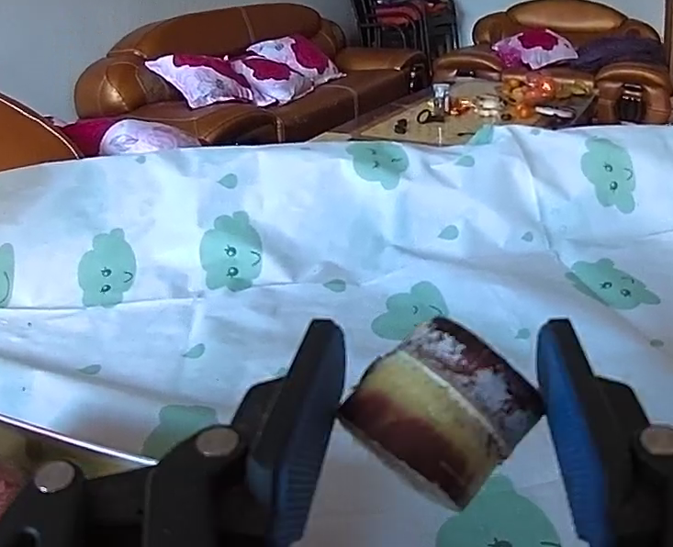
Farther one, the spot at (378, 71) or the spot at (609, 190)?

the spot at (378, 71)

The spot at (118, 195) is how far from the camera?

around 16 inches

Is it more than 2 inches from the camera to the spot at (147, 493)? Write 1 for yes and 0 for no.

1

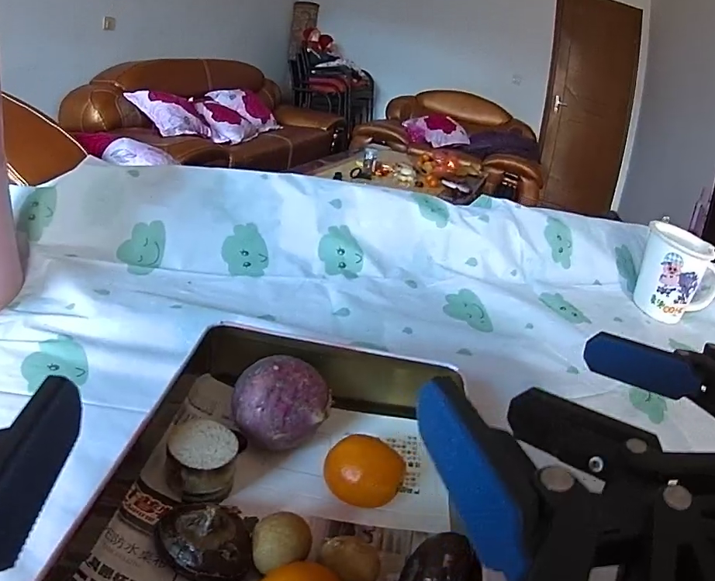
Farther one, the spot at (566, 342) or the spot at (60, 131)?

the spot at (60, 131)

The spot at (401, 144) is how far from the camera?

around 137 inches

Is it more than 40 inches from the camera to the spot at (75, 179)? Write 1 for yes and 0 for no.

0

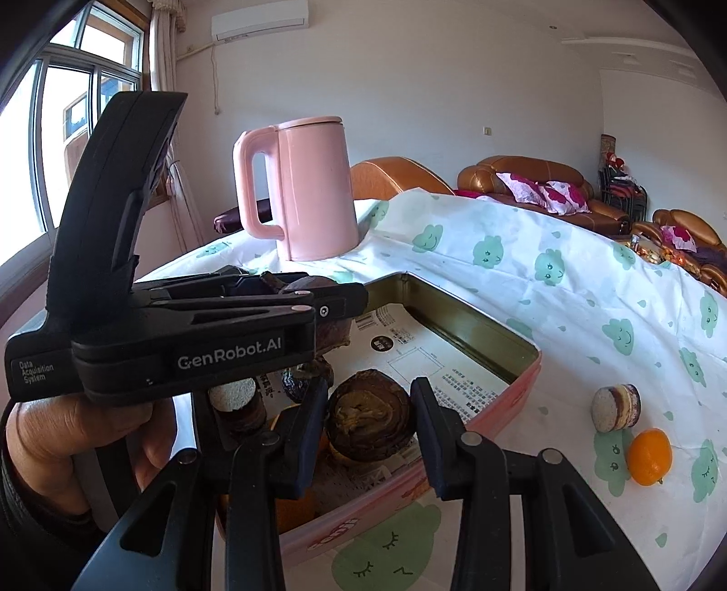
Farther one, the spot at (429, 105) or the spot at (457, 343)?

the spot at (429, 105)

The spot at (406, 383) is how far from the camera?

around 8 inches

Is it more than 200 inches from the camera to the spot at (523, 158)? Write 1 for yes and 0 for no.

0

